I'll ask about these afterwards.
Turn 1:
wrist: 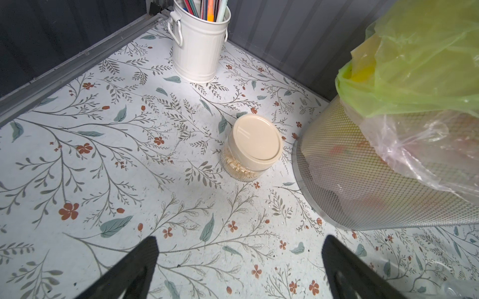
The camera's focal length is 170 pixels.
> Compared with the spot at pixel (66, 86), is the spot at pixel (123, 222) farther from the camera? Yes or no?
no
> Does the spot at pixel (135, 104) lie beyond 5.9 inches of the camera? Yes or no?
yes
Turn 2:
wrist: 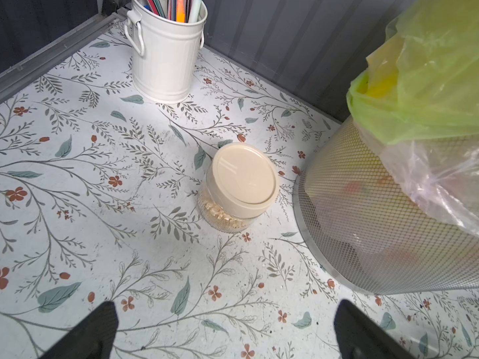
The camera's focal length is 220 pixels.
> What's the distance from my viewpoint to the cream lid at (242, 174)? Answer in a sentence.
Looking through the camera, the cream lid at (242, 174) is about 9.3 inches away.
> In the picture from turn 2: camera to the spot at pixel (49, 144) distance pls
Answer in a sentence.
The range from the camera to the spot at pixel (49, 144) is 9.6 inches.
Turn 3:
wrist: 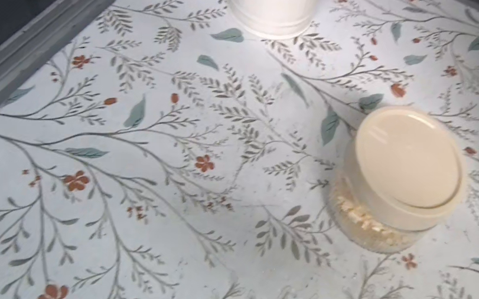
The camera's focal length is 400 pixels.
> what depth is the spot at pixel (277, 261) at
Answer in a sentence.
The spot at pixel (277, 261) sits 11.3 inches from the camera.
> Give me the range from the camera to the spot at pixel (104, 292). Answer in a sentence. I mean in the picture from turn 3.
The spot at pixel (104, 292) lies at roughly 10.6 inches from the camera.
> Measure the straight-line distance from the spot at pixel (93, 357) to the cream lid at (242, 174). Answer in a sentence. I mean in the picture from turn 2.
Taking depth into account, the spot at pixel (93, 357) and the cream lid at (242, 174) are 7.1 inches apart.
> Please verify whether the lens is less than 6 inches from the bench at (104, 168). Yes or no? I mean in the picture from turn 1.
no
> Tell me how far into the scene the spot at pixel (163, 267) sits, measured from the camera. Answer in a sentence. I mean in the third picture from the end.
The camera sees the spot at pixel (163, 267) at a depth of 7.7 inches.
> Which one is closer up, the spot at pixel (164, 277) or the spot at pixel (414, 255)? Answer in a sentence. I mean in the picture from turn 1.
Of the spot at pixel (164, 277) and the spot at pixel (414, 255), the shallower in depth is the spot at pixel (164, 277).
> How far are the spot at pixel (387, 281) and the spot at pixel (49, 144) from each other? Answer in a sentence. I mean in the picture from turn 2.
The straight-line distance between the spot at pixel (387, 281) and the spot at pixel (49, 144) is 16.6 inches.
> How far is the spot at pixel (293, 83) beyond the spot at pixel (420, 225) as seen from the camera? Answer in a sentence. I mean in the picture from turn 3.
Subtracting the depth of the spot at pixel (420, 225) from that of the spot at pixel (293, 83) gives 5.1 inches.
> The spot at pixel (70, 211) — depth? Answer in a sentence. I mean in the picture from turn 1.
As far as I can tell, the spot at pixel (70, 211) is 7.5 inches from the camera.
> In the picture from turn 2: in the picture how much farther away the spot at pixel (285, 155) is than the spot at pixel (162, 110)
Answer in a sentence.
The camera's distance to the spot at pixel (285, 155) is greater than its distance to the spot at pixel (162, 110) by 2.3 inches.
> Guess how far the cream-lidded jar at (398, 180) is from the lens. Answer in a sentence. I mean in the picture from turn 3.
The distance between the lens and the cream-lidded jar at (398, 180) is 9.5 inches.
